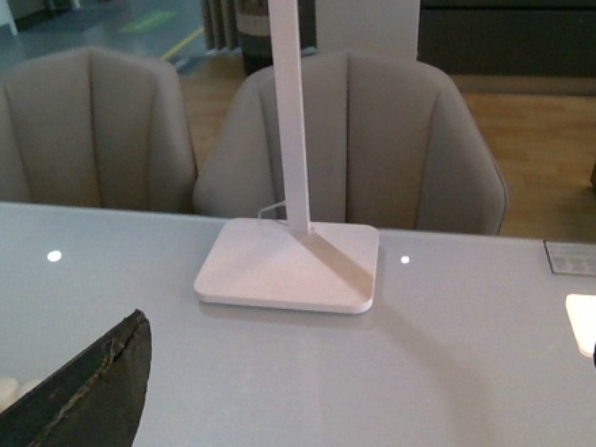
- lens-to-point (457, 99) distance (m): 0.879
- depth of point (388, 412) (m): 0.539
- viewer distance to point (167, 138) (m): 0.974
- depth to point (243, 373) (m): 0.591
- distance from camera to point (57, 182) (m): 1.072
